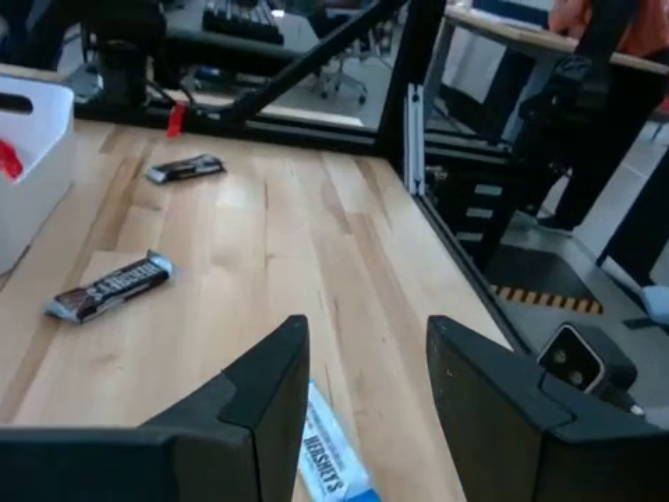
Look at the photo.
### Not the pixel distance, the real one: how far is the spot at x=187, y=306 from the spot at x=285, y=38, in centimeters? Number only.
74.7

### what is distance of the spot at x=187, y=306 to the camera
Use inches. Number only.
12.3

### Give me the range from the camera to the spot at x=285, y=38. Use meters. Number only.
0.899

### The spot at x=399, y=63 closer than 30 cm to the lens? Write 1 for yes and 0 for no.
0

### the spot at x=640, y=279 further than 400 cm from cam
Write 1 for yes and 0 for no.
0

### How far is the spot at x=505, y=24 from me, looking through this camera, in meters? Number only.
1.881

